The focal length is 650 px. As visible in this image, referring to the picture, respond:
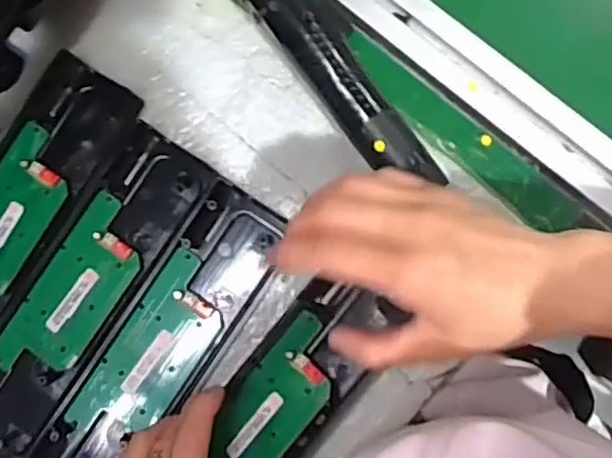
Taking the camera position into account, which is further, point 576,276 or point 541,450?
point 576,276

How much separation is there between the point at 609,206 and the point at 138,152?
1.034 feet

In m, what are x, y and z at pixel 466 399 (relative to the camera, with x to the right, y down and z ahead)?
(0.118, 0.126, 0.495)

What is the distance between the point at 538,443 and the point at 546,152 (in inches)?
9.25

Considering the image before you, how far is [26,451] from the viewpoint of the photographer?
419 mm

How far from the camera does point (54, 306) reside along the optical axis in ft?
1.413

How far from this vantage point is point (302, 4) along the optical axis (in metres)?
0.418

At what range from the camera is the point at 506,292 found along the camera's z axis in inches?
12.18

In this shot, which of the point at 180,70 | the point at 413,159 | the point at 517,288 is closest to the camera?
the point at 517,288

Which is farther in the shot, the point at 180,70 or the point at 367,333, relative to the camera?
the point at 180,70

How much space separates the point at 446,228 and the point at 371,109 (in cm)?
13.3

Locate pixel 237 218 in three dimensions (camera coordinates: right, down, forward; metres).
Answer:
(-0.046, -0.007, 0.437)

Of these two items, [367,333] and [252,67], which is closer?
[367,333]

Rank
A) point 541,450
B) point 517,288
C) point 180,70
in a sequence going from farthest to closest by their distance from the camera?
point 180,70, point 517,288, point 541,450

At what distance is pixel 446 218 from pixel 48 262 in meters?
0.271

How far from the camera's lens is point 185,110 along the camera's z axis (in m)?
0.447

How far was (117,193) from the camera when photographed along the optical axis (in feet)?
1.435

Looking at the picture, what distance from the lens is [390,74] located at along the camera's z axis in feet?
1.503

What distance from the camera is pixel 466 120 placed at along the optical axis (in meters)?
0.454

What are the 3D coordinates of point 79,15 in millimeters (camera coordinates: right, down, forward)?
(-167, -158, 463)

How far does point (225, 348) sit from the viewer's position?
0.431 metres

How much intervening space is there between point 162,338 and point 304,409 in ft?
0.349

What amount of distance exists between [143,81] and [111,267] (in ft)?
0.436
